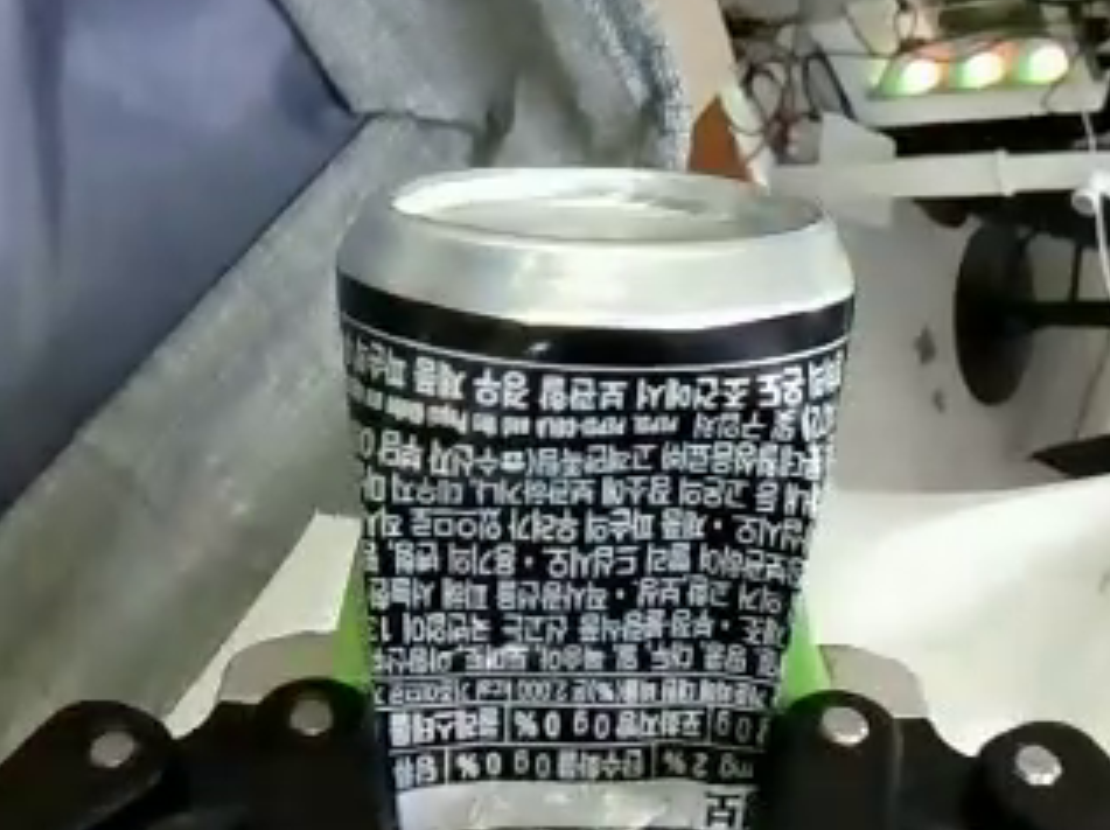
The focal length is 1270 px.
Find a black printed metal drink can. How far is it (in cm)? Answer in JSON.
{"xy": [593, 355], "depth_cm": 9.9}
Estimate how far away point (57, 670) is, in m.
0.27
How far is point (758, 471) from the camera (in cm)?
10.3
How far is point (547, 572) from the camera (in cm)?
10.6
